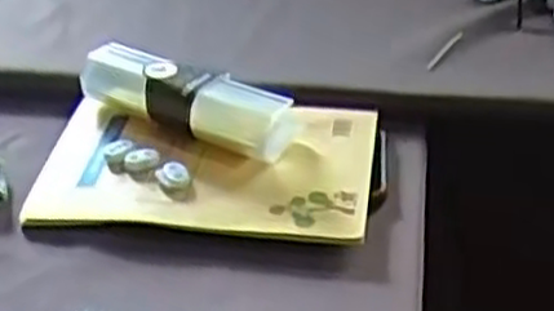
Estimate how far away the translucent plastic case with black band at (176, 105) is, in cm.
60.2
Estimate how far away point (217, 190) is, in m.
0.570
